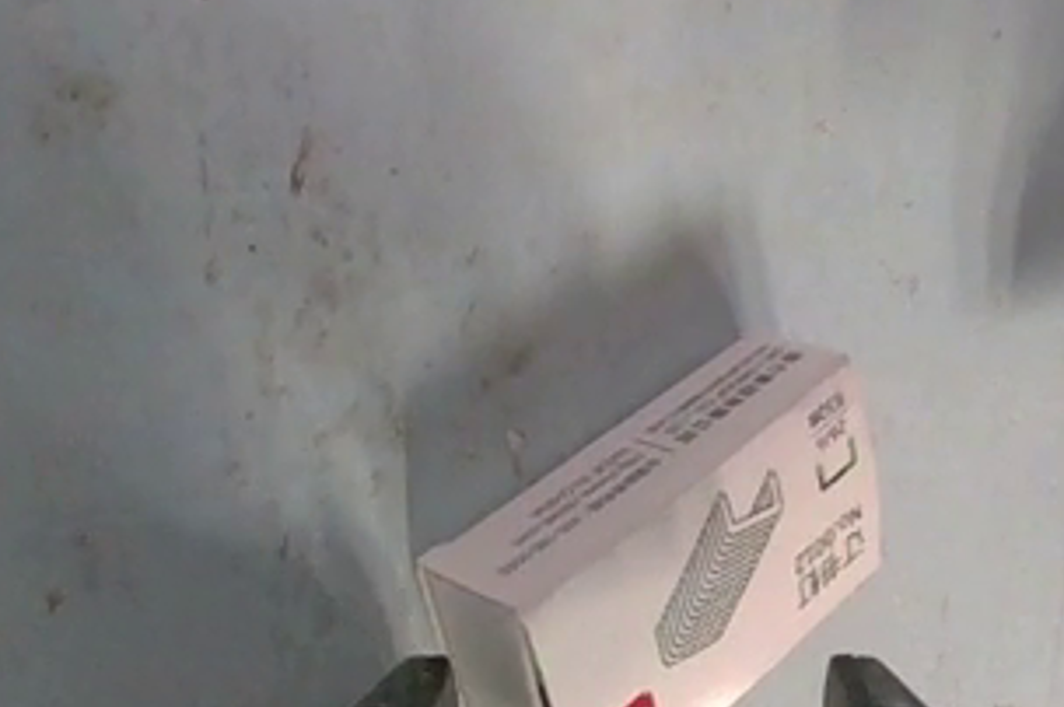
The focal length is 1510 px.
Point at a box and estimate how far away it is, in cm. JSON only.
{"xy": [635, 589], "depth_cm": 15.1}
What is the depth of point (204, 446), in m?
0.129
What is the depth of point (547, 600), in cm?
14.3
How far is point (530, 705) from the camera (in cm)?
14.7
